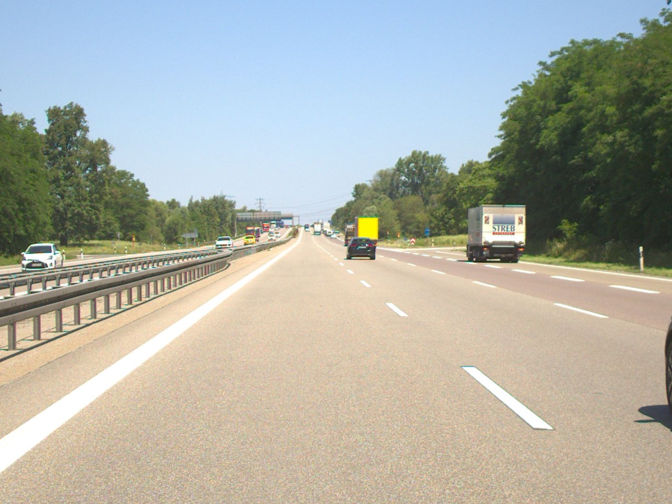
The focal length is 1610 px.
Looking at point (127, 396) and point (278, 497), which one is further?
point (127, 396)

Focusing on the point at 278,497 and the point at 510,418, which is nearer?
the point at 278,497

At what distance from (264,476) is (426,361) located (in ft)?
30.6

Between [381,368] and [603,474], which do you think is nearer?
[603,474]

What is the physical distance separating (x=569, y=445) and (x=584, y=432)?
0.76m

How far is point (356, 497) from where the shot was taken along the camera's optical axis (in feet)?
30.7

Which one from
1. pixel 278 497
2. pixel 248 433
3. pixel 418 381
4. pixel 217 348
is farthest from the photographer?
pixel 217 348

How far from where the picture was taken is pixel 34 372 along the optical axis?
57.6ft

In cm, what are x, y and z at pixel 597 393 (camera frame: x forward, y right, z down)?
(1573, 255, 138)

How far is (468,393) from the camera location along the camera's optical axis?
15.6m

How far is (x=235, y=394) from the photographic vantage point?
1527 centimetres

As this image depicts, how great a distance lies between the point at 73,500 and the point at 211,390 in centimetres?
655

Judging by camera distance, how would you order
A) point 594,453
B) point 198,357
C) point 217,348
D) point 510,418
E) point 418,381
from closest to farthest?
point 594,453 → point 510,418 → point 418,381 → point 198,357 → point 217,348

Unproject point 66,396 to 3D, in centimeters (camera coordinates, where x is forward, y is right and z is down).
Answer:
(1500, -252, 134)

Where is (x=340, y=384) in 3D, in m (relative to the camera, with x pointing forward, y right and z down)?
(16.41, 0.04, 1.34)

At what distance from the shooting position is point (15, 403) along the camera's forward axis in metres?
14.5

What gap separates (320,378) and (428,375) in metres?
1.24

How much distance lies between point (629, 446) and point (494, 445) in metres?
0.99

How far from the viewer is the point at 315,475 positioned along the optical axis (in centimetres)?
1023

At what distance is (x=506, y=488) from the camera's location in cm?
977

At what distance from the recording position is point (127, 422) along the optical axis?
13.0 m

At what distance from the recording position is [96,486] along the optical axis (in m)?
9.78

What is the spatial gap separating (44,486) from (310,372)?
321 inches
